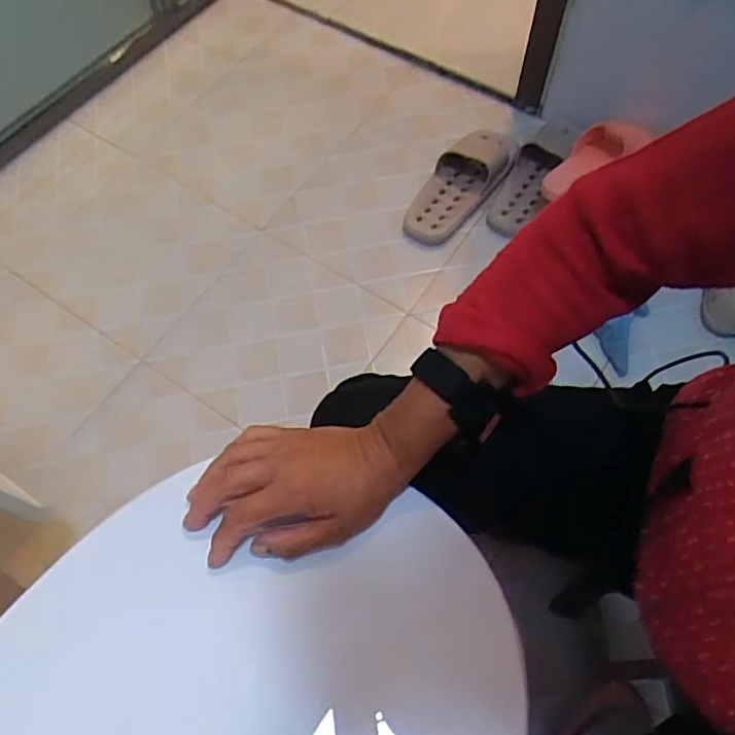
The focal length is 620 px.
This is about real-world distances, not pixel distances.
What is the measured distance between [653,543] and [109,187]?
1.133 metres

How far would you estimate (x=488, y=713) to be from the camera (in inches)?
15.58

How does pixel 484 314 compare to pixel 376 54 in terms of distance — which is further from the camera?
pixel 376 54

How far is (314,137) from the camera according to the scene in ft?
3.989

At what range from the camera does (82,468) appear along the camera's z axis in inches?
35.34

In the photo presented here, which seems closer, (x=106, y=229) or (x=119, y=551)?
(x=119, y=551)

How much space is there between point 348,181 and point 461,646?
0.915 meters

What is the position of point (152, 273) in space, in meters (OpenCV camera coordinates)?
(-0.368, -0.161, 1.055)

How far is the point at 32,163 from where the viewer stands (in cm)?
119.4

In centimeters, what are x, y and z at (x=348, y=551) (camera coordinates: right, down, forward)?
(-1.3, 12.7, 42.7)

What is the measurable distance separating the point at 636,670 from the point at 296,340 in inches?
25.48

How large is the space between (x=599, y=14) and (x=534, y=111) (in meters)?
0.190

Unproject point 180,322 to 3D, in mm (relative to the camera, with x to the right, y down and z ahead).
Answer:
(-308, -74, 1014)

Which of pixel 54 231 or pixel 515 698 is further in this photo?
pixel 54 231

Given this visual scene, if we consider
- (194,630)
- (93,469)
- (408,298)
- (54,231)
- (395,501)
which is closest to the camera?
(194,630)

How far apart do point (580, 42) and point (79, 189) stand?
3.141 feet

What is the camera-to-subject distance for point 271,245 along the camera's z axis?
1095 mm

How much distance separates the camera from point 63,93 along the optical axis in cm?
126.4

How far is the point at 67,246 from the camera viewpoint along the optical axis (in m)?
1.123

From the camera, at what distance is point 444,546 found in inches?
17.15

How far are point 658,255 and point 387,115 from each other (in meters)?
1.000

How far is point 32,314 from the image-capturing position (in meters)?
1.038

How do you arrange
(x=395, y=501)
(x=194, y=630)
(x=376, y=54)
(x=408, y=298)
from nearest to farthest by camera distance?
(x=194, y=630), (x=395, y=501), (x=408, y=298), (x=376, y=54)
